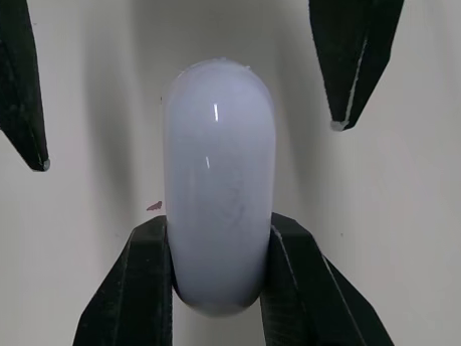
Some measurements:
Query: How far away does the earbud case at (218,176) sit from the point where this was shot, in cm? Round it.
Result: 7 cm, roughly.
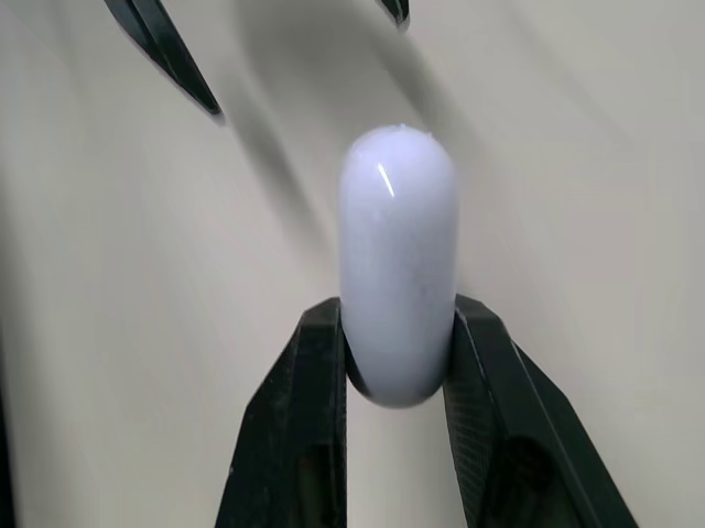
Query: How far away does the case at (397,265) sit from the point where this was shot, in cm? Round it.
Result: 7 cm, roughly.
